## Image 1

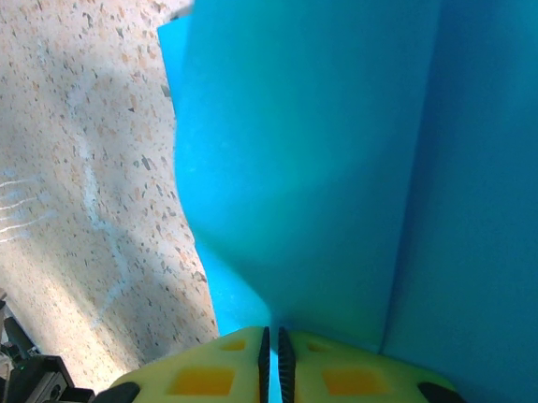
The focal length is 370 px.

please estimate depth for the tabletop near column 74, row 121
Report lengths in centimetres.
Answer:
13.8 centimetres
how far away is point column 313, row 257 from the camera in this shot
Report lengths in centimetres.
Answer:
7.7 centimetres
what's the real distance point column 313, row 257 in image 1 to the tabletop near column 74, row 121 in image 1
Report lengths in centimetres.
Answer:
11.1 centimetres
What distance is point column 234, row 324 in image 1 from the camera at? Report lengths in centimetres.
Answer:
10.4 centimetres
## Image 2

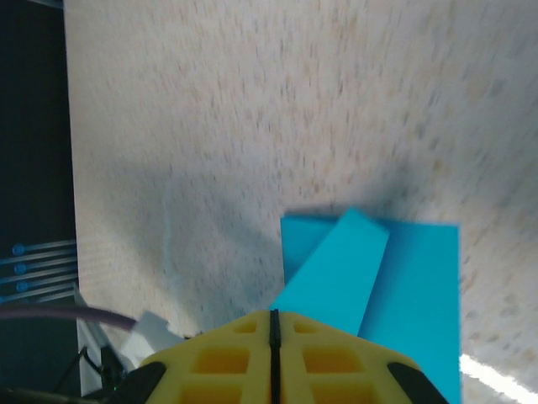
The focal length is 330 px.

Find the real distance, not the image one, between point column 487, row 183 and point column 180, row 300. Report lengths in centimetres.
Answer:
27.0 centimetres
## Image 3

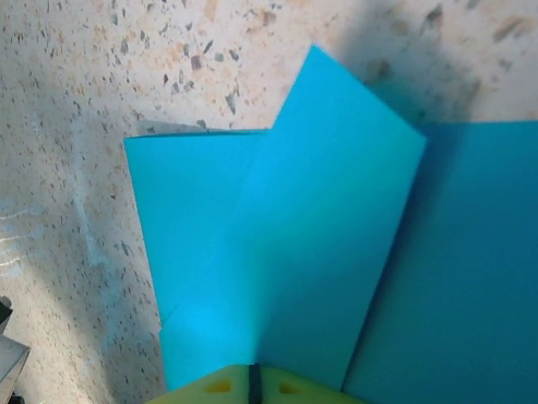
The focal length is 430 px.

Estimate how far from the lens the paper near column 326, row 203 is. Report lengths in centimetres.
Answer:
6.9 centimetres
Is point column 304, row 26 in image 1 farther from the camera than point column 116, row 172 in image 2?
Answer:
nope
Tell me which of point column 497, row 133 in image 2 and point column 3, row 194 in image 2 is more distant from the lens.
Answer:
point column 3, row 194 in image 2
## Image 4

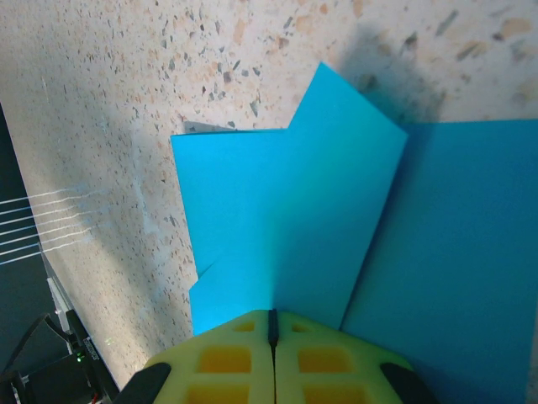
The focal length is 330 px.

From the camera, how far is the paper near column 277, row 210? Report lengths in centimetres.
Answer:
8.1 centimetres
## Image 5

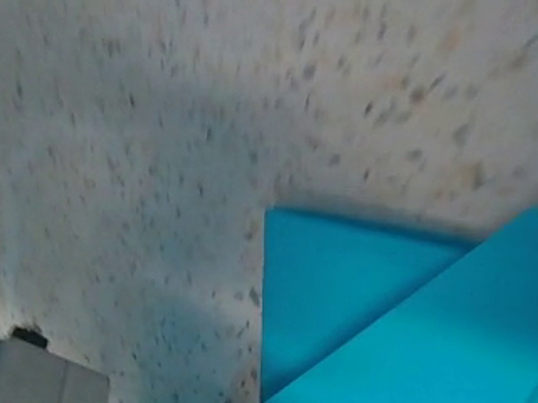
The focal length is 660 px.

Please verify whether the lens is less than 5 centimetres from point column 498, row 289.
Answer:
nope
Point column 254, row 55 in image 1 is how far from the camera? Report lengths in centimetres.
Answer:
7.0 centimetres
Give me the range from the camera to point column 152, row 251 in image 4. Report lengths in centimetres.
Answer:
15.9 centimetres
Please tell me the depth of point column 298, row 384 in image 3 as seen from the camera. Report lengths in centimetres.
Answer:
7.7 centimetres
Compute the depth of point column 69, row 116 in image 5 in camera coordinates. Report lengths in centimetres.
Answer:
22.8 centimetres
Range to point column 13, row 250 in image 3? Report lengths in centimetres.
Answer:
24.7 centimetres
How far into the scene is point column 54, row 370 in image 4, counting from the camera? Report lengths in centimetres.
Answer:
38.0 centimetres
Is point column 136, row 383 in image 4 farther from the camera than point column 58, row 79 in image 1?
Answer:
nope
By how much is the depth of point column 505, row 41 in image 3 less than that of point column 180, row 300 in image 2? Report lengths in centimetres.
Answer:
26.1 centimetres
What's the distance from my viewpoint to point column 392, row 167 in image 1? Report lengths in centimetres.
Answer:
6.0 centimetres
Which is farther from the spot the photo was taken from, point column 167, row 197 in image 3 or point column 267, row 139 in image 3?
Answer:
point column 167, row 197 in image 3
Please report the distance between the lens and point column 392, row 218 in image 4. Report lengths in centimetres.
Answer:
6.1 centimetres
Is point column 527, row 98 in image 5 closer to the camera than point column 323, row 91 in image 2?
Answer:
yep
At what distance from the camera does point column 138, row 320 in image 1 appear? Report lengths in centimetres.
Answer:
15.8 centimetres
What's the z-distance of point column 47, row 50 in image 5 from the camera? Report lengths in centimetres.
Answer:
23.4 centimetres
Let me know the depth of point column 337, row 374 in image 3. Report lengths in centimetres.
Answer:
7.6 centimetres
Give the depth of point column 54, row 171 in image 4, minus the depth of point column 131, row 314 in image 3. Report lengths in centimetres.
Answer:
16.4 centimetres
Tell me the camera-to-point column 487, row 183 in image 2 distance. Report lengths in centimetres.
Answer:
11.6 centimetres
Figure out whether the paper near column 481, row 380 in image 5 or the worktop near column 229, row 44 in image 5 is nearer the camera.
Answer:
the paper
